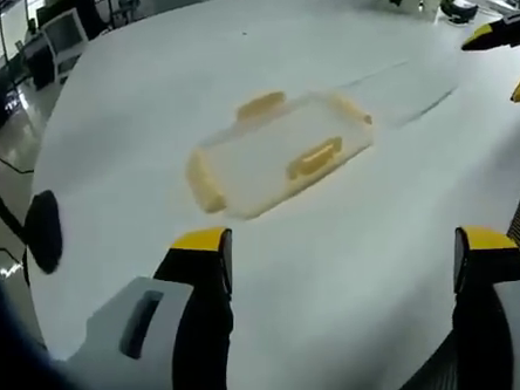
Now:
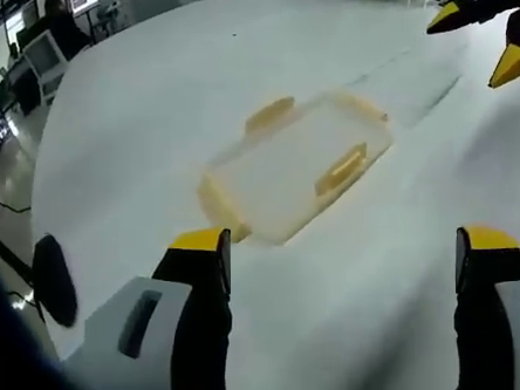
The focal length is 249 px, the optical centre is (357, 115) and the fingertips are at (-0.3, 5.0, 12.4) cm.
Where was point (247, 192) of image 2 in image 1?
[230, 171]
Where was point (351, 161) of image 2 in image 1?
[324, 152]
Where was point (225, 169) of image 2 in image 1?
[213, 150]
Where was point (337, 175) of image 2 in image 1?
[309, 162]
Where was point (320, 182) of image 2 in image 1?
[291, 167]
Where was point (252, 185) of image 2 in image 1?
[235, 166]
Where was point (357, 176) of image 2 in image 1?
[333, 167]
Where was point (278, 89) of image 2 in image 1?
[274, 86]
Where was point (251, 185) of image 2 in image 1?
[234, 166]
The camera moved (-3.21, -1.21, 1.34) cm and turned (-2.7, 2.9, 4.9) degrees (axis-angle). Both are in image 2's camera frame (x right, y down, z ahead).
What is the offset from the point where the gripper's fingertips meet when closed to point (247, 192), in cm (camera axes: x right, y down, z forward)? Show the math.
Match in image 1: (230, 171)
Lens distortion: too large to triangulate
Depth by eye ≈ 19.6 cm
Right of the camera ≈ -9.6 cm
Down from the camera ≈ 6.7 cm
From the fingertips = (right, down, depth) − fingertips = (-9.6, 6.7, 19.6) − (-0.3, 5.0, 12.4) = (-9.3, 1.7, 7.2) cm
Between the fingers? no
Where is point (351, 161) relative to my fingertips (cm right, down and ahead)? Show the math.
Match in image 1: (324, 152)
Lens distortion: small
Corrected for the turn = (324, 152) rotated by (2.7, -2.9, -4.9) degrees = (314, 144)
Shift in x = 314 − 351 = -37 px
Pixels from centre = 314 − 357 = -43 px
Depth = (focal length × move right − pixels from centre × move ahead) ÷ shift = (249 × (-3.21) − (-43) × 1.34) ÷ (-37) = (-799.29 − (-57.62)) ÷ (-37) = -741.67 ÷ (-37) = 20.0 cm
Right of the camera = (x − centre x) × depth ÷ focal length = (351 − 357) × 20.0 ÷ 249 = -0.5 cm
Down from the camera = (y − centre y) × depth ÷ focal length = (161 − 115) × 20.0 ÷ 249 = 3.7 cm
From the fingertips = (right, down, depth) − fingertips = (-0.5, 3.7, 20.0) − (-0.3, 5.0, 12.4) = (-0.2, -1.3, 7.6) cm
Between the fingers? no
